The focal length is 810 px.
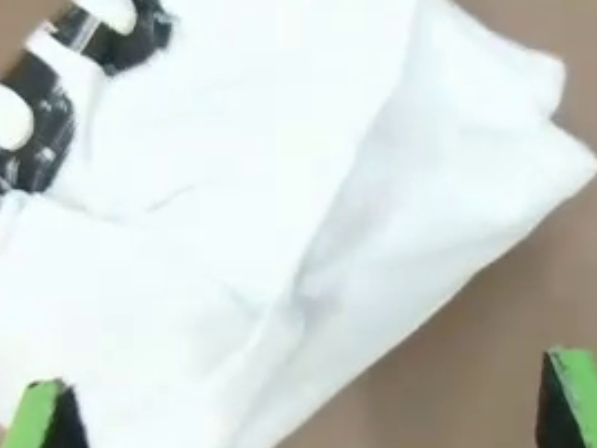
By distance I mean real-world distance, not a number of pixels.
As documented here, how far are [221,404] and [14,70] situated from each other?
0.573 feet

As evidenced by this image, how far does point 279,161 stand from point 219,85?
0.140 ft

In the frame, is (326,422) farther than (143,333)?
Yes

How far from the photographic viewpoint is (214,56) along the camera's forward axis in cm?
32.0

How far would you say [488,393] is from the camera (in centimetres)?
38.6

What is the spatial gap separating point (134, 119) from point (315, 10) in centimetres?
8.5

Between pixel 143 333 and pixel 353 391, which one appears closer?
pixel 143 333

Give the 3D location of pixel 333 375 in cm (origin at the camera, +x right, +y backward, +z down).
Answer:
(1.4, -34.3, 6.5)

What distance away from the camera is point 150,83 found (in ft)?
1.08

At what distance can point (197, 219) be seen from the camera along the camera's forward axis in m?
0.30

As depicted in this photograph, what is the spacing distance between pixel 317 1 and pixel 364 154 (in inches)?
2.54

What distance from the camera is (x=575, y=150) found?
0.981 ft

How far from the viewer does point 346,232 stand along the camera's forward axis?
30.4 centimetres

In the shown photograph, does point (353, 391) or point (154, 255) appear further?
point (353, 391)

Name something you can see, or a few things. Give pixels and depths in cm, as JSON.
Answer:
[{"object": "plain white garment", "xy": [304, 177], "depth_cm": 29.7}]

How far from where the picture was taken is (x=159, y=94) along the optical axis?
0.32 m

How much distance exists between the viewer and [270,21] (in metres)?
0.31

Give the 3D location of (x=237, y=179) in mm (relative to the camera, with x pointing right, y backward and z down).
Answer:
(-23, -304, -17)
